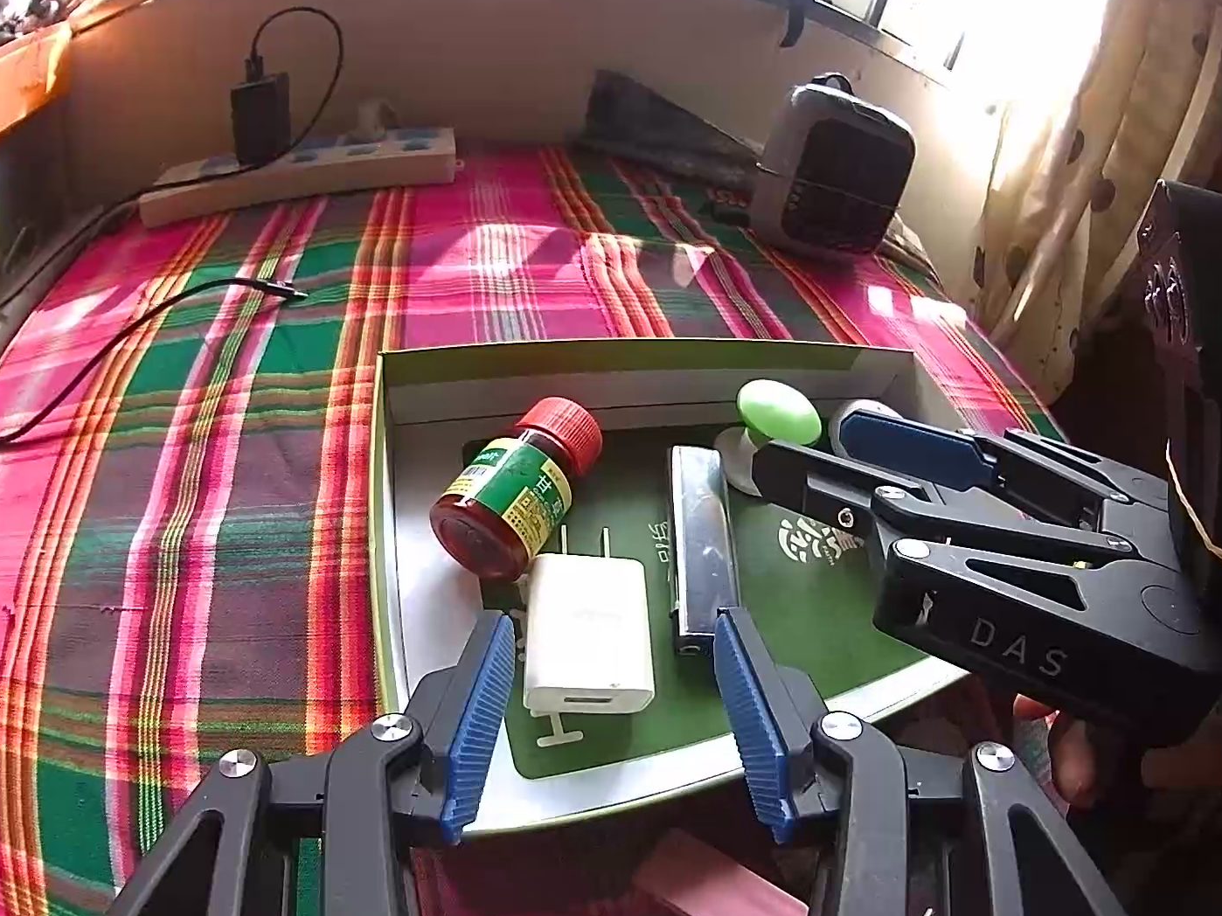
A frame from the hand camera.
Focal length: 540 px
the red-capped bottle located at (515,494) z distance from camera (metres): 0.144
length (the red-capped bottle located at (515,494)) (metres): 0.062
the red-capped bottle located at (515,494) - width (metres): 0.032
farther object (the green-lined box located at (401,503) | the white charger located at (589,642)): green-lined box
